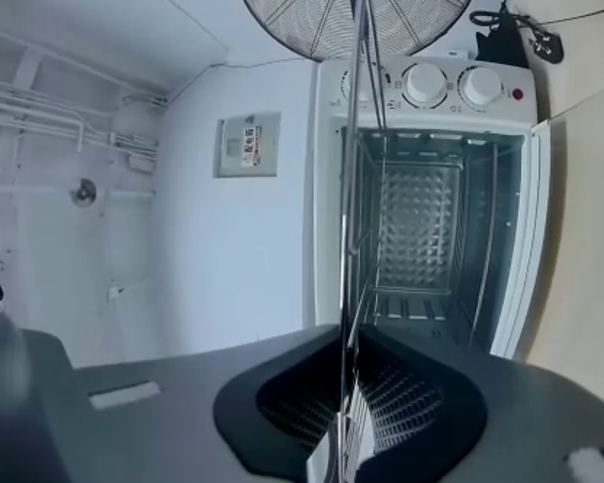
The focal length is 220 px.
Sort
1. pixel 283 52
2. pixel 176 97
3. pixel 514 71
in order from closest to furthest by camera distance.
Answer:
pixel 514 71 < pixel 283 52 < pixel 176 97

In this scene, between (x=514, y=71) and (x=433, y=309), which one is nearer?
(x=514, y=71)

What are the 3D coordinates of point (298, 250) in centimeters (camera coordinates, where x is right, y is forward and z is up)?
(-2.4, 140.8, -5.5)

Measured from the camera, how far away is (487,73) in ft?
0.41

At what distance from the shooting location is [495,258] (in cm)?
22.0

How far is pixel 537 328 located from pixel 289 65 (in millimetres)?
1762

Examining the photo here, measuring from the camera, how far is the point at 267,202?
1.46 meters

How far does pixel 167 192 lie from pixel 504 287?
2251mm

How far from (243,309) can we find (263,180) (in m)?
0.94

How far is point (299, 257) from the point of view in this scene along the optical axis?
1.41 meters

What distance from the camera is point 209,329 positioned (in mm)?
1855

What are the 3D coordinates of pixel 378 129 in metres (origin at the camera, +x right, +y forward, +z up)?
(0.081, 0.216, 0.126)

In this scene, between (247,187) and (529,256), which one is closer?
(529,256)

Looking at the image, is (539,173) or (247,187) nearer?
(539,173)

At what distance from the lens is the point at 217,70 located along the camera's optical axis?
1525mm

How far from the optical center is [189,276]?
1851 mm

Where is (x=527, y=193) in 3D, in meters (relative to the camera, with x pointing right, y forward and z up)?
(0.232, 0.149, 0.046)

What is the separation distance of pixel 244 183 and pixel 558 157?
1.57m

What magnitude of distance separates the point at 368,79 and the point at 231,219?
4.989 feet

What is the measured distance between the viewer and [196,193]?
1711 millimetres

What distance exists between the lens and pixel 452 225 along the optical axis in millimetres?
393

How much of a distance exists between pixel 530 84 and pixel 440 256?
1.216ft

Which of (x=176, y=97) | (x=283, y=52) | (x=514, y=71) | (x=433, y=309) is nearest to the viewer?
(x=514, y=71)
